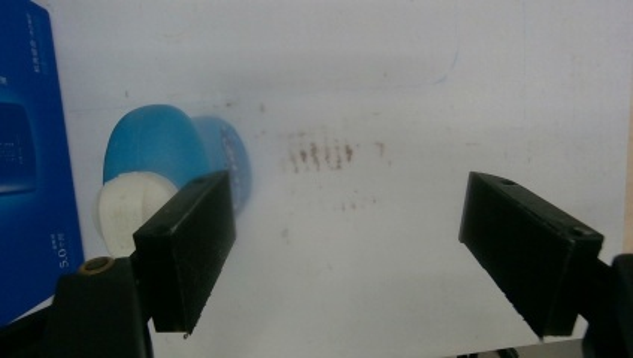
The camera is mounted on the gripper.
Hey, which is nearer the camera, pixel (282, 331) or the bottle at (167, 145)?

The bottle at (167, 145).

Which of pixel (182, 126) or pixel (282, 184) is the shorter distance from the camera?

Pixel (182, 126).

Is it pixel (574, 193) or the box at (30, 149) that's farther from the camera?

Pixel (574, 193).

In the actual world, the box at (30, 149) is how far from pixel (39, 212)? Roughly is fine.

51 millimetres.

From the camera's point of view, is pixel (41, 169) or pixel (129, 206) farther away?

Pixel (41, 169).

